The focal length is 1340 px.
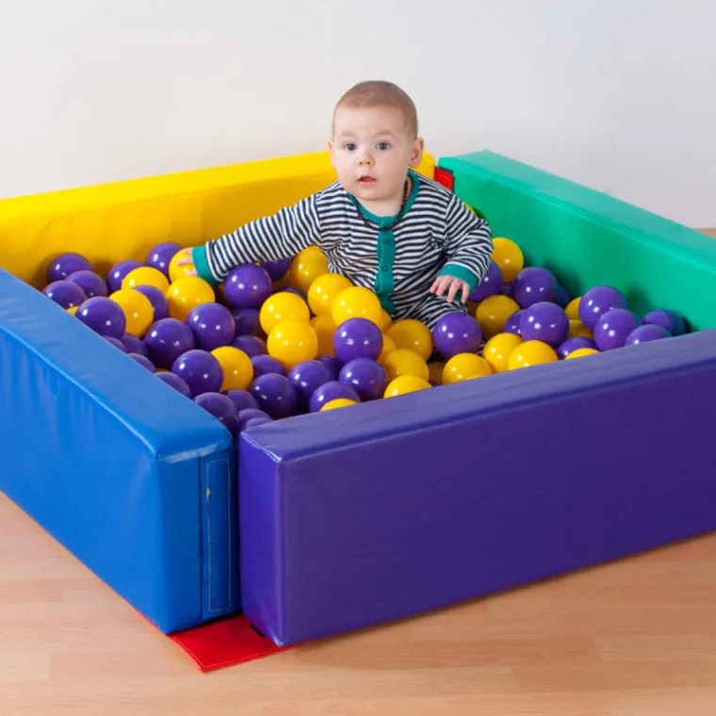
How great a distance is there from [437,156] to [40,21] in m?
1.04

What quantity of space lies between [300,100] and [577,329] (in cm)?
116

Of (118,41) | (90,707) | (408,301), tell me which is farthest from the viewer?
(118,41)

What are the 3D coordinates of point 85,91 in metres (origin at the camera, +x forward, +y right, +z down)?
(3.22, -0.65, -0.64)

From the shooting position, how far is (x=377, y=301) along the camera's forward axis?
239 centimetres

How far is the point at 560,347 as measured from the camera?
237 centimetres

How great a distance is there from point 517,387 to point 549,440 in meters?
0.08

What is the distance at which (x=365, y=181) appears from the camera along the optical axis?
2.35m

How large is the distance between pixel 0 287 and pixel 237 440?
1.79 feet

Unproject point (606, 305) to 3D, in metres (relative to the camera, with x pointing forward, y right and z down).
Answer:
(2.43, 0.45, -0.09)

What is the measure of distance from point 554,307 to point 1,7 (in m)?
1.55

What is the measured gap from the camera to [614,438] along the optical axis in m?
1.89

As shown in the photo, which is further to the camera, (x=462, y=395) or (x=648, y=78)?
(x=648, y=78)

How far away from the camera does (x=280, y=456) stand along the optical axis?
1.64 m

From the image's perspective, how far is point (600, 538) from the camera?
1.95 meters

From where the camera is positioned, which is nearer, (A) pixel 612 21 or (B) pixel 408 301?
(B) pixel 408 301

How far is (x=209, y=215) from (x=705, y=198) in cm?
156

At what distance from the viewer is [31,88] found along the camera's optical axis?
125 inches

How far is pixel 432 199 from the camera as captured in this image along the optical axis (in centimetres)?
246

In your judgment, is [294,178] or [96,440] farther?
[294,178]

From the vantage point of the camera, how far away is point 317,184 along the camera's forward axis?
2.77m

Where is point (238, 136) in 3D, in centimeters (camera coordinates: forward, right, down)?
(335, -30, -55)

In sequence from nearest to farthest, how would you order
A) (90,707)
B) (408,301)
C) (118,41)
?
(90,707) < (408,301) < (118,41)
